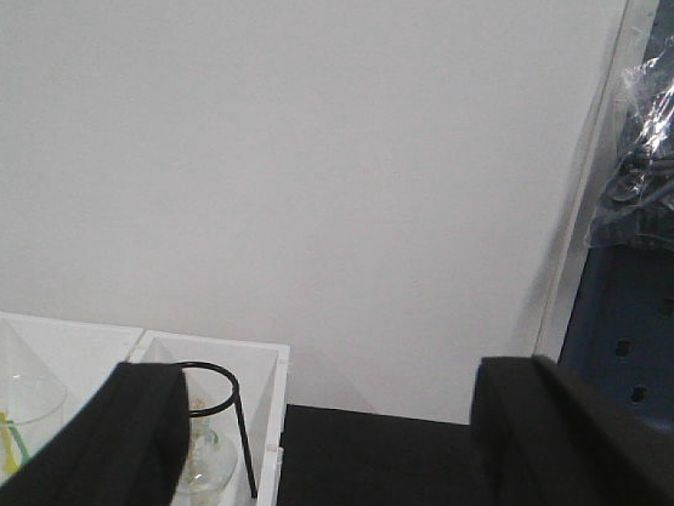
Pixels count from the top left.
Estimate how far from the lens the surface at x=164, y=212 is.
27 in.
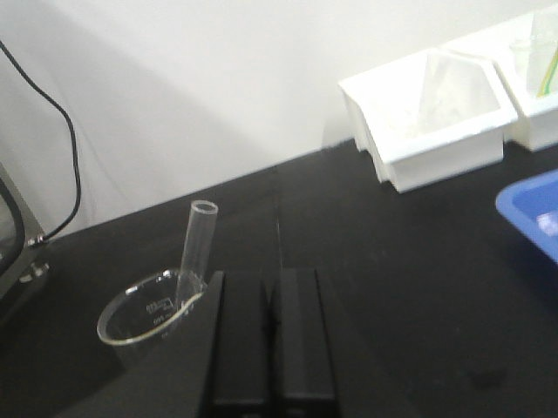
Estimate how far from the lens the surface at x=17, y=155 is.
31 in.
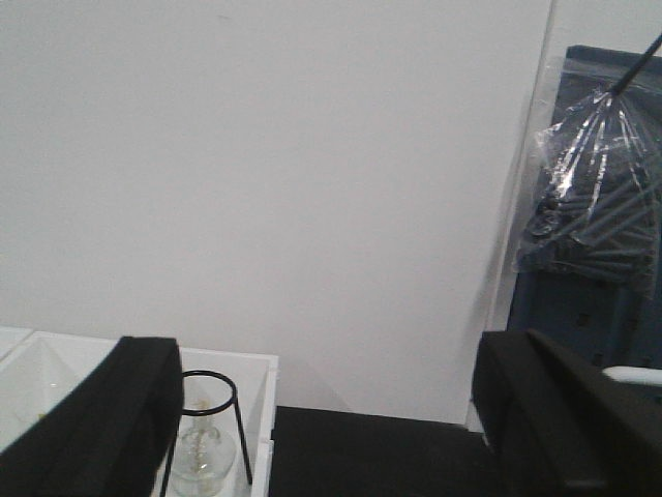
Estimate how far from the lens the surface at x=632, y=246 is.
25 in.
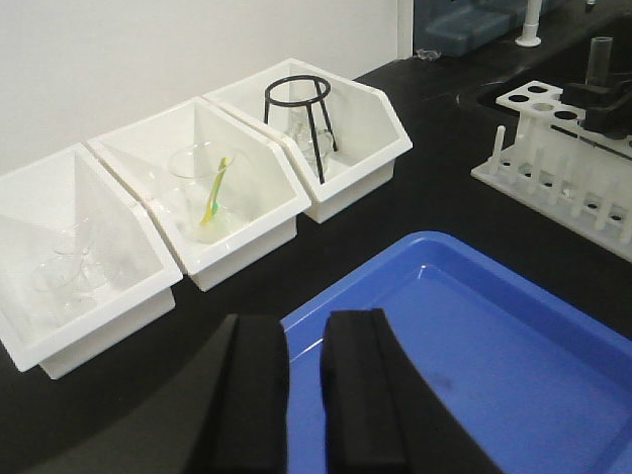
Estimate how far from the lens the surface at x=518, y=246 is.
22 in.
